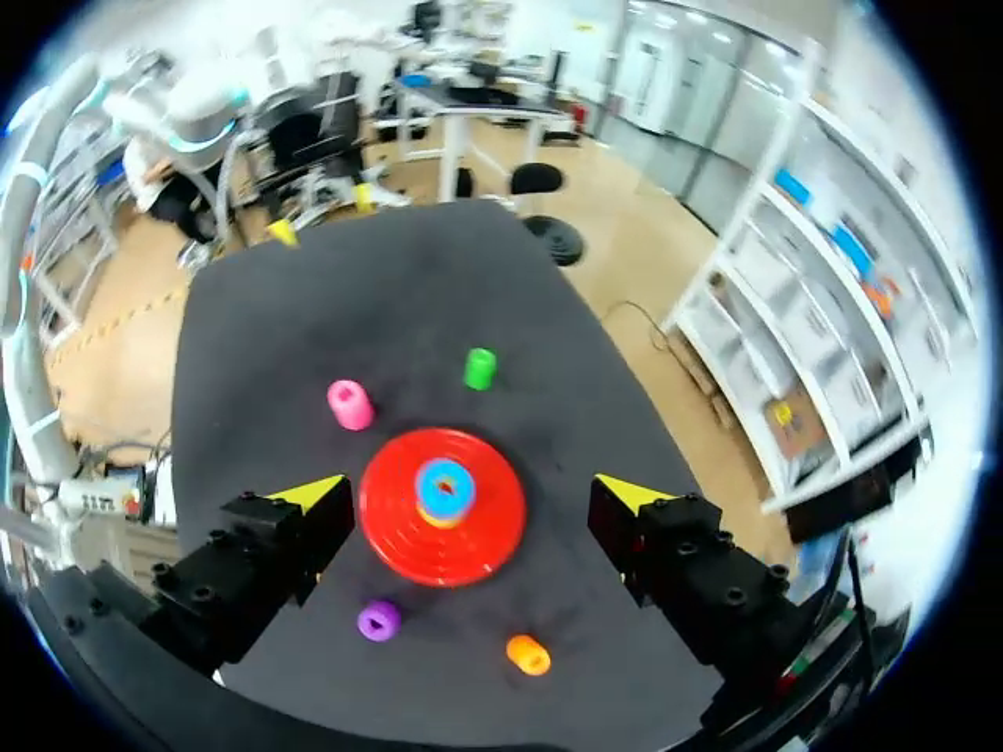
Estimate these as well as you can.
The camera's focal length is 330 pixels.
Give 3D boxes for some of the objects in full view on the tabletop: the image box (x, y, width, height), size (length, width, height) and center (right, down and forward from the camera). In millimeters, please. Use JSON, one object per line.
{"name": "purple cylinder", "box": [357, 600, 44, 42], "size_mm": [38, 33, 55], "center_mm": [-108, 232, 236]}
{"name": "pink cylinder", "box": [328, 381, 47, 50], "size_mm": [44, 38, 54], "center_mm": [-162, 37, 342]}
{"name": "green cylinder", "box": [464, 348, 33, 42], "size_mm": [33, 26, 51], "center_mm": [-26, -4, 397]}

